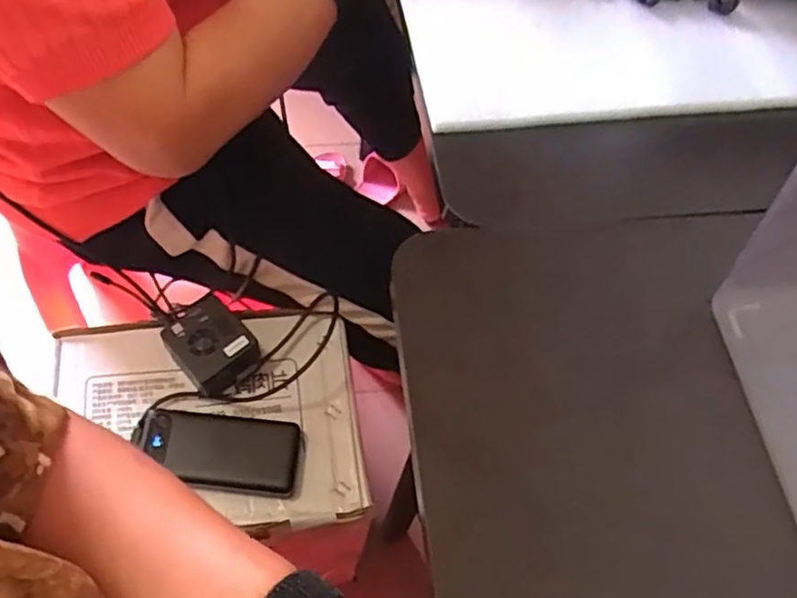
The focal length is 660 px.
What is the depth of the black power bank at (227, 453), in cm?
66.2
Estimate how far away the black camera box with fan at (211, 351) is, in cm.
69.2
